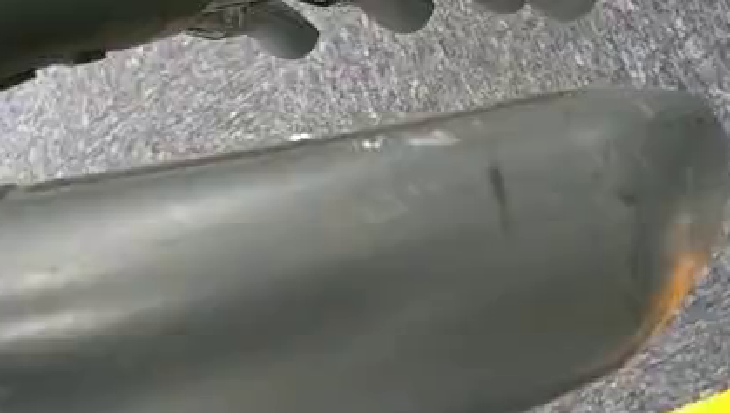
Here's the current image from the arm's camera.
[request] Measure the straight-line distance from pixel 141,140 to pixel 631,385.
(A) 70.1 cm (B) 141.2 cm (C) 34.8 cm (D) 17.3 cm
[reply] A
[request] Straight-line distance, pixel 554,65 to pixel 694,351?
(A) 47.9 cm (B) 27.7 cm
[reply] B
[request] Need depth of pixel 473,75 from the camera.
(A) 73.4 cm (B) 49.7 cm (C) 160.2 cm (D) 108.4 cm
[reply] A
